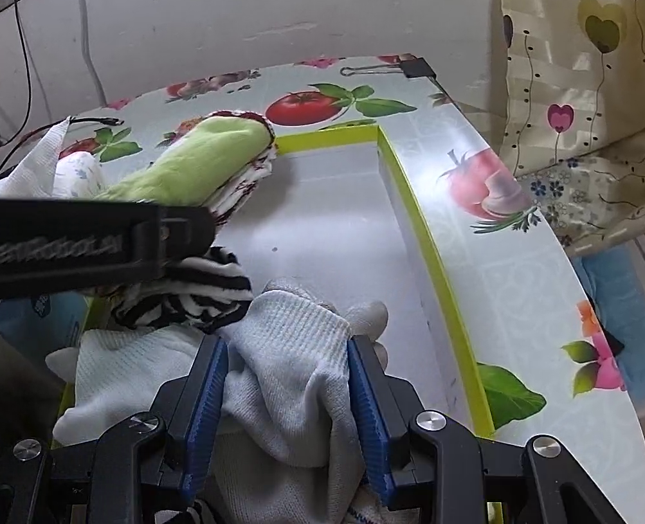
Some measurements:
Quick one: depth of pixel (202, 383)?
[a] 5.5 centimetres
[b] 24.6 centimetres
[c] 9.1 centimetres
[d] 15.0 centimetres
-> [c] 9.1 centimetres
How much further from the camera does the grey knit glove located at (297, 362) appear to be than pixel (88, 445)?
[a] 3.6 centimetres
[b] 1.1 centimetres
[c] 1.6 centimetres
[d] 2.4 centimetres
-> [a] 3.6 centimetres
Where along the depth axis is the towel located at (200, 164), counting from the camera?
[a] 15.0 centimetres
[b] 6.1 centimetres
[c] 23.6 centimetres
[d] 9.5 centimetres
-> [a] 15.0 centimetres
So is the black-and-white striped cloth located at (188, 292) further from the camera than 20 centimetres, would you say?
[a] No
[b] Yes
-> [a] No
what is distance of pixel (30, 140) to the camera
[a] 13.3 centimetres
[b] 68.7 centimetres
[c] 23.0 centimetres
[d] 39.8 centimetres
-> [d] 39.8 centimetres
